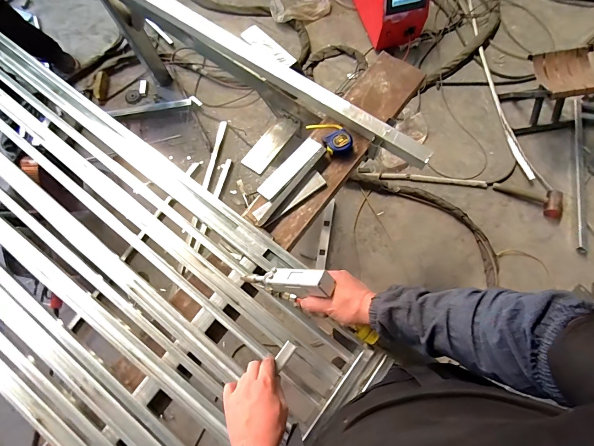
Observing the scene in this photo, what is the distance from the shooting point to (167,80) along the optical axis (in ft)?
5.48

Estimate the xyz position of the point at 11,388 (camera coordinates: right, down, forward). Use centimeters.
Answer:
(-57.5, 33.2, 65.7)

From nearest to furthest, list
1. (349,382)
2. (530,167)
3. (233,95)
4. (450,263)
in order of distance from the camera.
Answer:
(349,382) → (450,263) → (530,167) → (233,95)

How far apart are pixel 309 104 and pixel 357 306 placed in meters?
0.62

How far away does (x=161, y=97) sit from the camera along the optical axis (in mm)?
1705

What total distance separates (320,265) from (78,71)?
1634mm

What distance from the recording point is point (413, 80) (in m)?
0.92

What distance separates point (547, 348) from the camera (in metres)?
0.34

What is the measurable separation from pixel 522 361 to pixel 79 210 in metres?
0.90

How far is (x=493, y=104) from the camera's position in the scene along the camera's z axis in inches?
63.81

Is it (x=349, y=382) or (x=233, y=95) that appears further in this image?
(x=233, y=95)

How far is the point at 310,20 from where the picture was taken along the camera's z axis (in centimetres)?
179.5

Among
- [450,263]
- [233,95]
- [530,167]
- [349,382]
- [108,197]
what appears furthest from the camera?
[233,95]

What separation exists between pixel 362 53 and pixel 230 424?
1.82 m

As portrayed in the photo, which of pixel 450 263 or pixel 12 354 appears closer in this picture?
pixel 12 354

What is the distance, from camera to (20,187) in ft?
2.63

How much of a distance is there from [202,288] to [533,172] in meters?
1.54

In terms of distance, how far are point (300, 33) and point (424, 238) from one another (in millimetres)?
1286

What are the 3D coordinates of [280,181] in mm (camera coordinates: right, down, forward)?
(-41, -105, 823)

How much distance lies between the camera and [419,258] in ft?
4.56

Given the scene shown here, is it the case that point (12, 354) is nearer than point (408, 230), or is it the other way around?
point (12, 354)

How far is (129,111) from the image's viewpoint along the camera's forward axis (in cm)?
159.5

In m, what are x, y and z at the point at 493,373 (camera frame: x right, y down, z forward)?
(0.235, 0.180, 0.389)
